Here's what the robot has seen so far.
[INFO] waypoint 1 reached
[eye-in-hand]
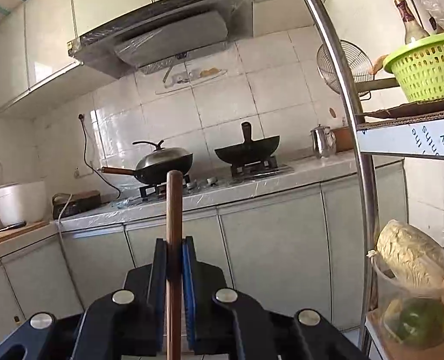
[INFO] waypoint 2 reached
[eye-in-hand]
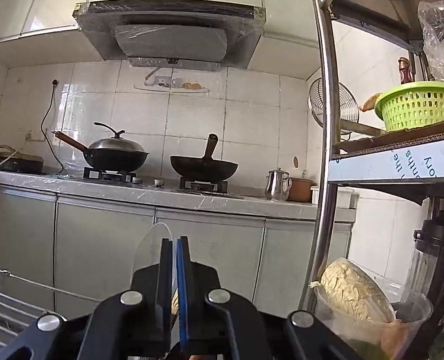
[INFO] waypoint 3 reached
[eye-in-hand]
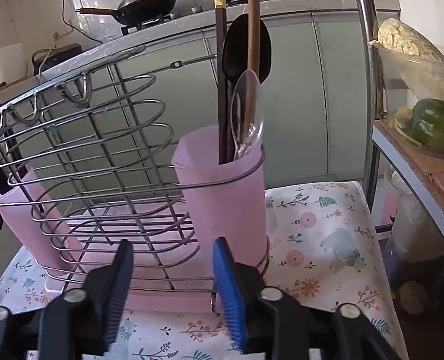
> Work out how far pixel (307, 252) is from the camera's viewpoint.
28 cm
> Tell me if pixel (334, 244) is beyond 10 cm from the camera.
yes
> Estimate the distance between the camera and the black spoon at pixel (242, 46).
16 cm
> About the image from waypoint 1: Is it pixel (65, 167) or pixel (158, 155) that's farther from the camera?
pixel (65, 167)
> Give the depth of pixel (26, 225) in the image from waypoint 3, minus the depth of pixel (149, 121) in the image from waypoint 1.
-132 cm
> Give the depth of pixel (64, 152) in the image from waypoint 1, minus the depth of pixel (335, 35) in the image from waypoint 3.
83 cm
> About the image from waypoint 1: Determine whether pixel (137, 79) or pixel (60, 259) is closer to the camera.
pixel (60, 259)
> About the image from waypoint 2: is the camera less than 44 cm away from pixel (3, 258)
no
